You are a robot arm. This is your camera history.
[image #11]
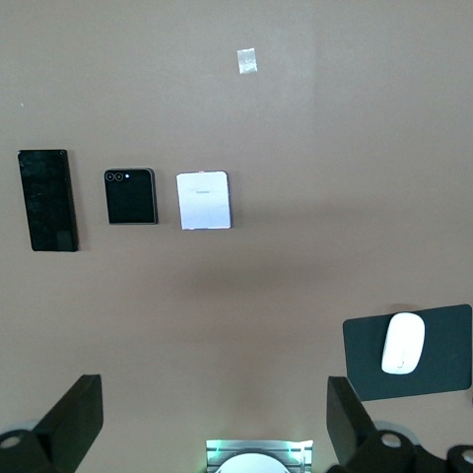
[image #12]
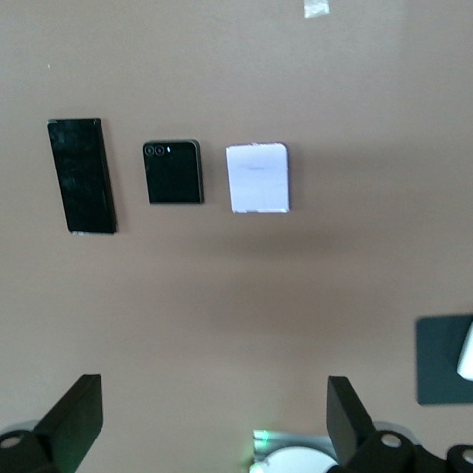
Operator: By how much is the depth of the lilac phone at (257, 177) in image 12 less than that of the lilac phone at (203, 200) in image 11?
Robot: 8.8cm
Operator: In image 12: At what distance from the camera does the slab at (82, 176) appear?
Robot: 51.5cm
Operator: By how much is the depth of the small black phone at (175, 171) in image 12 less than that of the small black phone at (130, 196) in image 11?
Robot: 7.8cm
